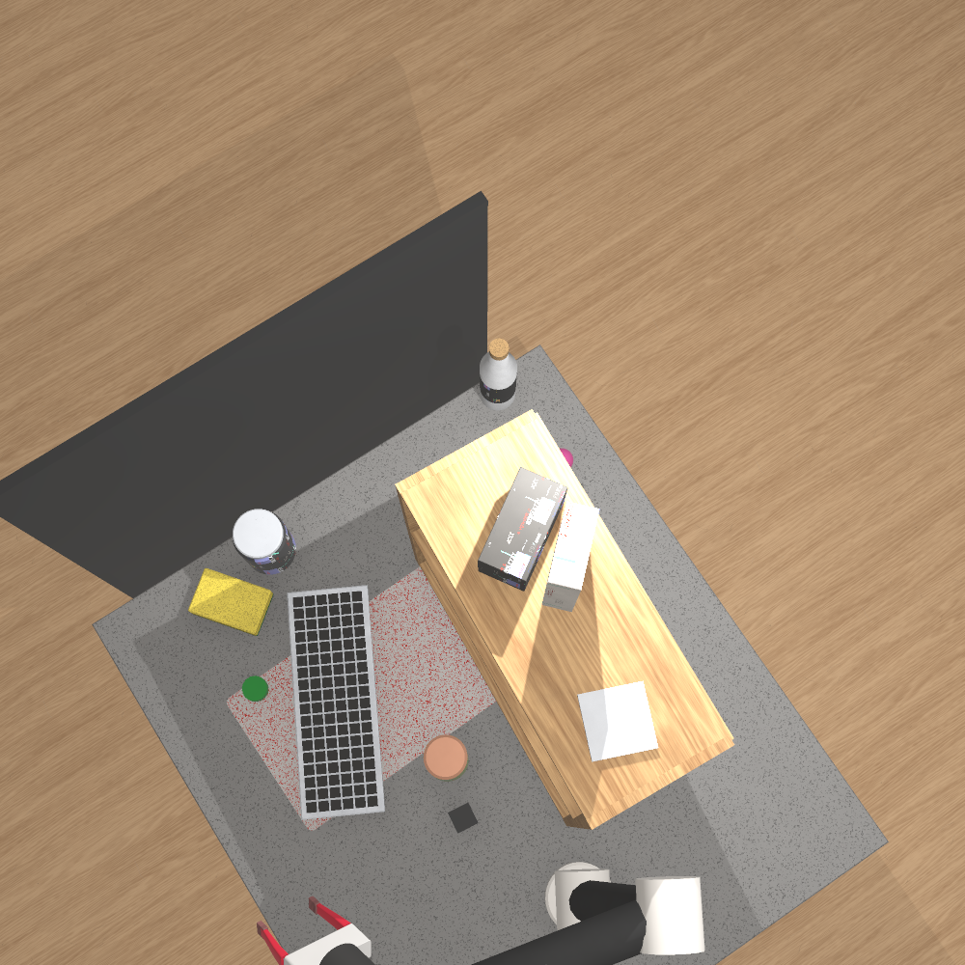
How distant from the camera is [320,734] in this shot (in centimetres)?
213.8

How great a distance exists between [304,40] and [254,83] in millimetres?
162

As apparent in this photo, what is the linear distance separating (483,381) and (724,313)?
108.5cm

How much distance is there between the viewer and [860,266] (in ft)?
10.179

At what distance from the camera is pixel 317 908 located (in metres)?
1.958

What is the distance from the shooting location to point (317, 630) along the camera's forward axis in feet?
7.153

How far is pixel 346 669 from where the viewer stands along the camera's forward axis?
7.095ft

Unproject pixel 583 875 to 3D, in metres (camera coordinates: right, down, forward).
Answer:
(0.146, 0.569, 1.969)

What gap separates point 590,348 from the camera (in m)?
3.057

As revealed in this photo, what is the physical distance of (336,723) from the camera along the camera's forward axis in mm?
2145

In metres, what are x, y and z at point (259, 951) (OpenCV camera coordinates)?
(-0.452, 0.948, 2.754)

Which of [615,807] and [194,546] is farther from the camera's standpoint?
[194,546]

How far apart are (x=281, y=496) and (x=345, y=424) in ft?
0.886

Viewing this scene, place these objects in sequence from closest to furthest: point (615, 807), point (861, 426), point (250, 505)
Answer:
point (615, 807) → point (250, 505) → point (861, 426)

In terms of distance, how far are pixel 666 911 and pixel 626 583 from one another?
40.0 centimetres

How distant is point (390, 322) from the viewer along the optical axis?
7.666ft

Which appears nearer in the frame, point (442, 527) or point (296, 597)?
point (442, 527)
